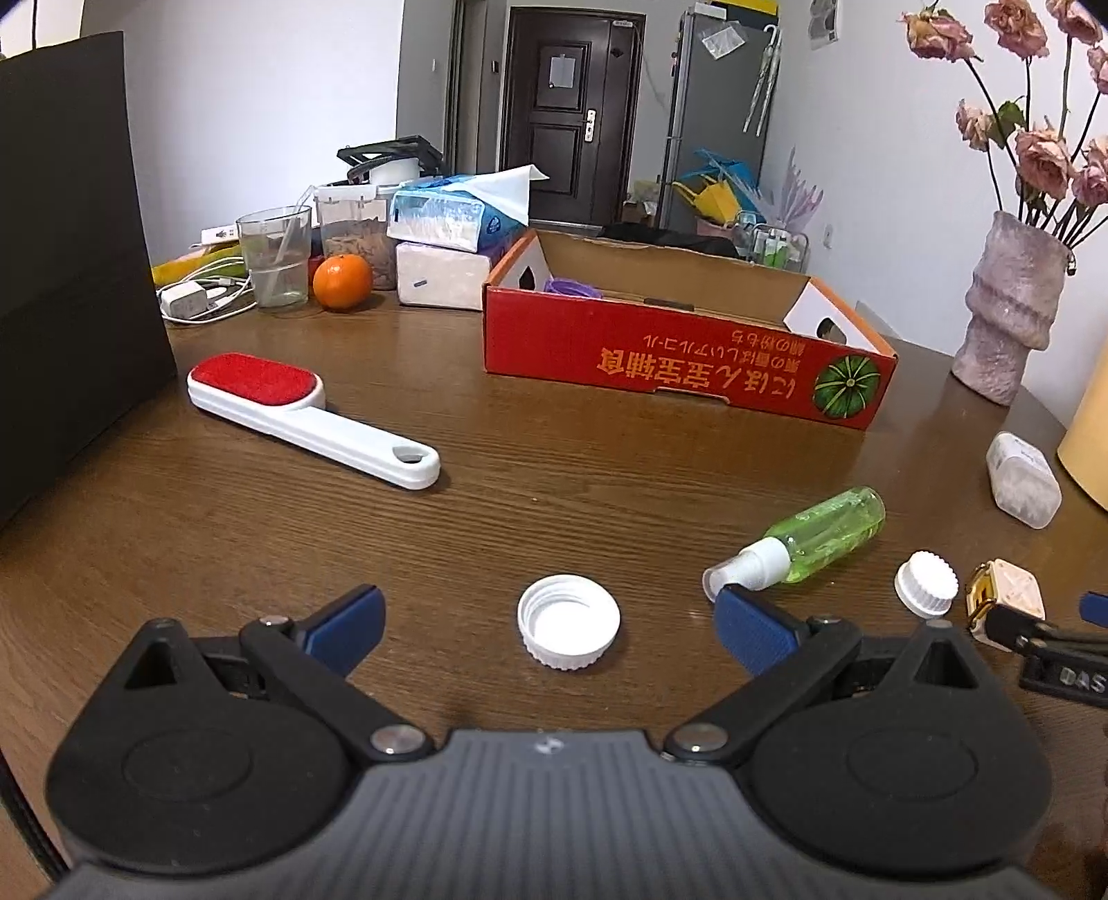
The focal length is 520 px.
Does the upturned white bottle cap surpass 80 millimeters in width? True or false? False.
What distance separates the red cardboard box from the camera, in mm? About 375 millimeters.
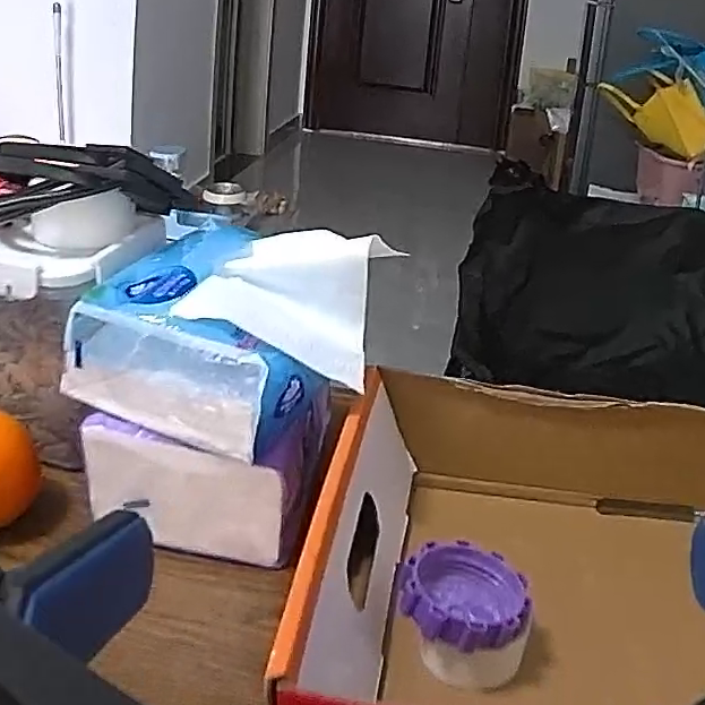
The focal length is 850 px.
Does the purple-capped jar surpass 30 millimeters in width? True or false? True.
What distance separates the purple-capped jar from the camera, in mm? About 322 millimeters.
